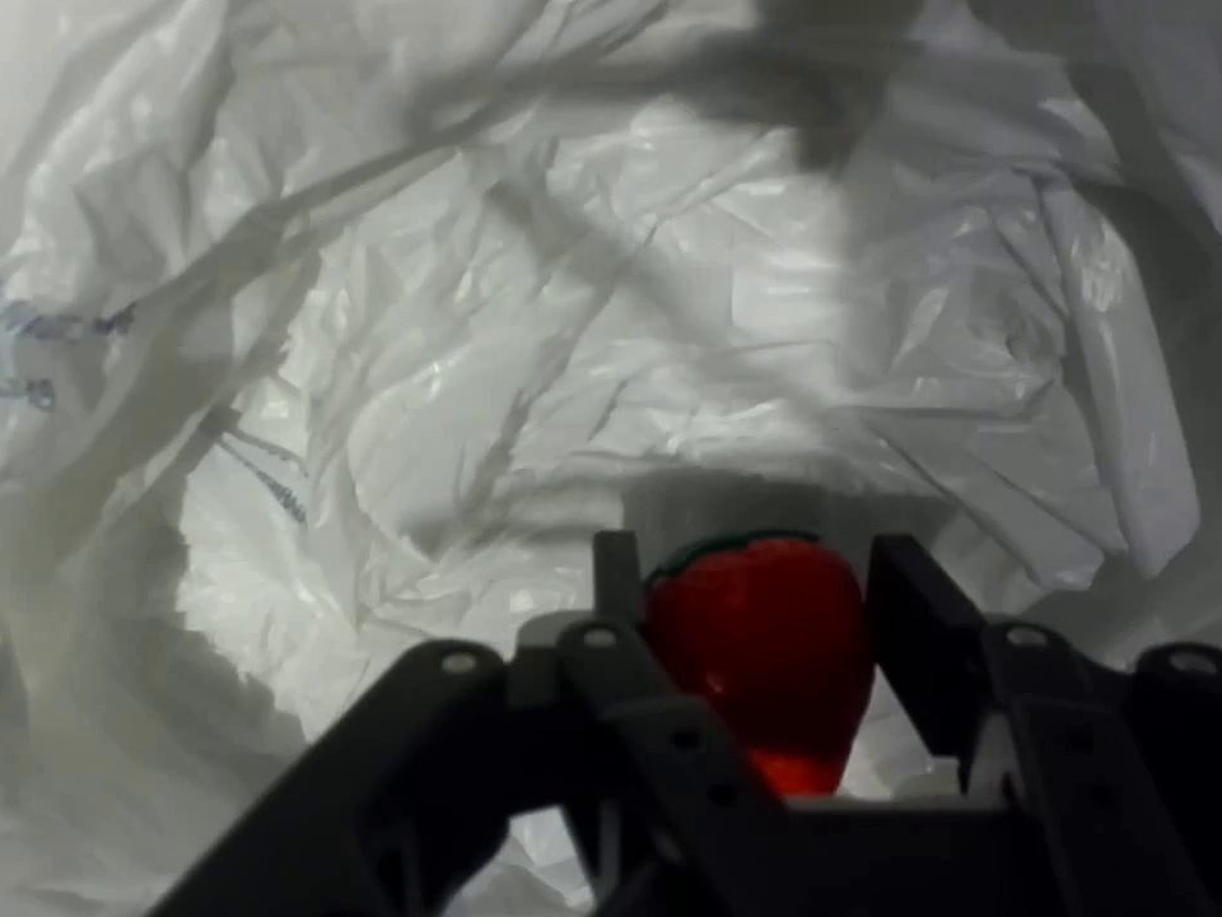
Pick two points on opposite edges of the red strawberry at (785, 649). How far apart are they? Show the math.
True span ≈ 3.9 cm
Edges: (697, 555), (857, 726)
Span in the image = √((857 - 697)² + (726 - 555)²) = 234 px
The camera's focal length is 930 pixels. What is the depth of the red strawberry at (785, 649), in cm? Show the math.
Distance = focal length · true span / span in the image = 930 · 3.9 / 234 = 15.5 cm
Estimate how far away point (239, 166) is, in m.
0.137
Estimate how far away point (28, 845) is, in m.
0.175
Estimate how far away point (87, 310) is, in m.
0.139
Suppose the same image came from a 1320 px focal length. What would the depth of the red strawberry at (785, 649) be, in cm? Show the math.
Distance = focal length · true span / span in the image = 1320 · 3.9 / 234 = 22.0 cm
